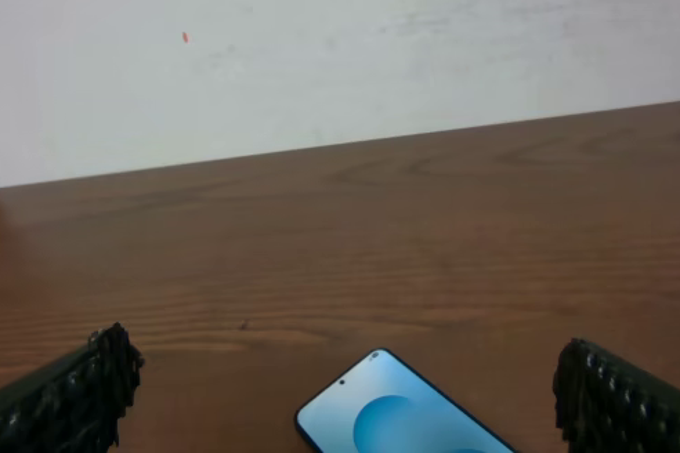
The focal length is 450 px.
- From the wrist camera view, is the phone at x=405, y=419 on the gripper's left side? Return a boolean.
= False
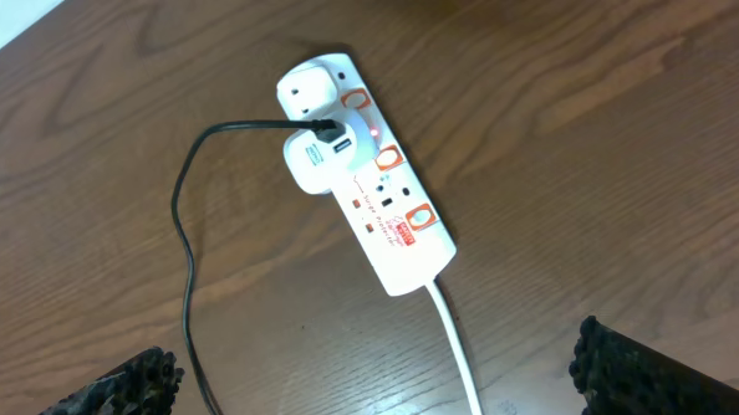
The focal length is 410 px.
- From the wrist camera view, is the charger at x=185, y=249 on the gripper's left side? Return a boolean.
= True
